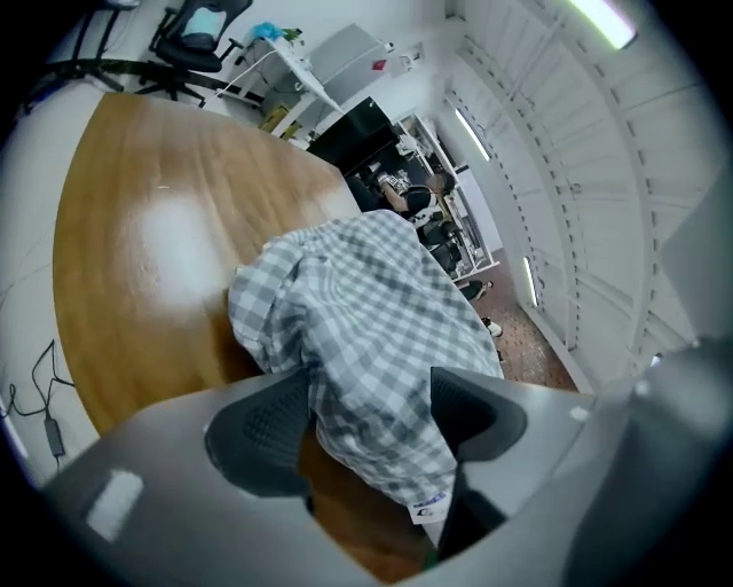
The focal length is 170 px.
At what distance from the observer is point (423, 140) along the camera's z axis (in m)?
3.047

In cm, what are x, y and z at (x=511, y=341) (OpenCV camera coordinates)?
(326.9, 118.8, 320.6)

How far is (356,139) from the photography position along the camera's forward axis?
3.996 ft

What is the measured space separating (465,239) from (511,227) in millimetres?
1334

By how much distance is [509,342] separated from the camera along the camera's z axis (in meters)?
3.222

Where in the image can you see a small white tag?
(430, 508)

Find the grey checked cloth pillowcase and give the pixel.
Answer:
(367, 310)

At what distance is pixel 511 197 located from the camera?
2927 millimetres

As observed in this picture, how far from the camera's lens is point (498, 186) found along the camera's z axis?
2.985 metres

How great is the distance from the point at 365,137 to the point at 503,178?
11.604ft

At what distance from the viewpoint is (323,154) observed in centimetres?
133.2

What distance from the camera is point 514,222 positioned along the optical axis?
124.74 inches

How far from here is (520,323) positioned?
3428 millimetres

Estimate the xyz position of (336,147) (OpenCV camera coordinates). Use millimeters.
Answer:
(-288, -1274, 1282)
